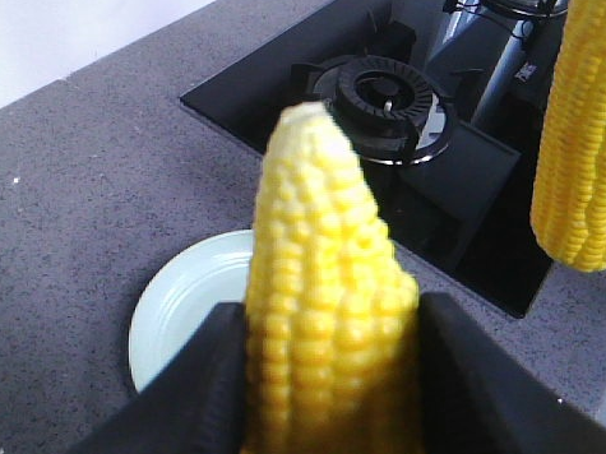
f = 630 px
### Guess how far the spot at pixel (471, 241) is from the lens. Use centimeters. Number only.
58.1

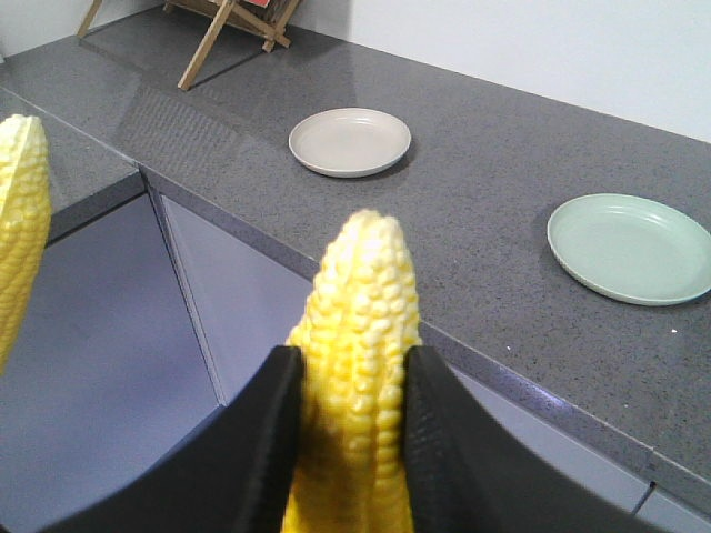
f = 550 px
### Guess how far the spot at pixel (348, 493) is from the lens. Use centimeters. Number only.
11.4

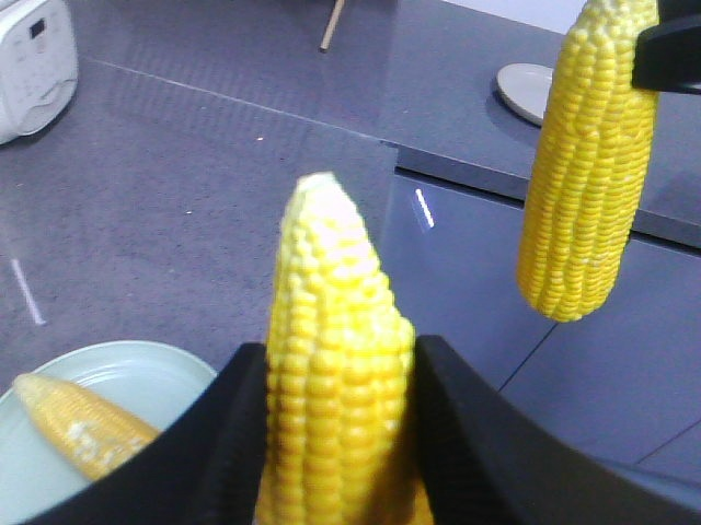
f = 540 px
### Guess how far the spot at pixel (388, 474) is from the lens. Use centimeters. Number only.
10.5

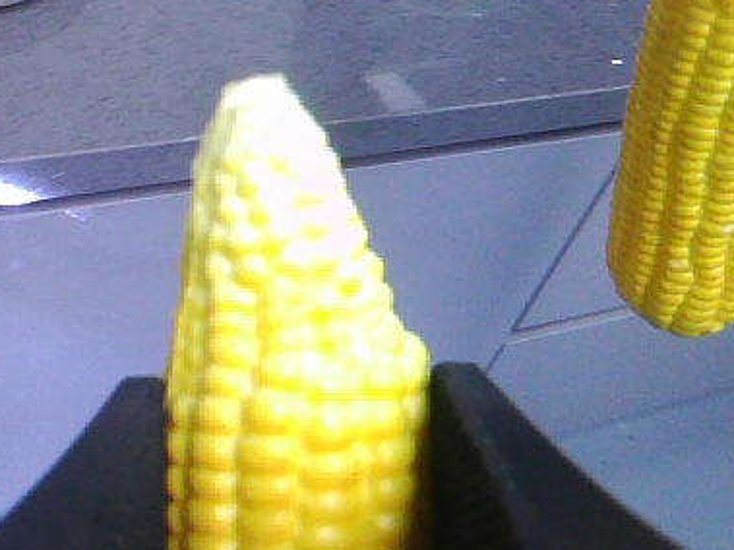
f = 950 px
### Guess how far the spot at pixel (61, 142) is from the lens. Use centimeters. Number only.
63.2

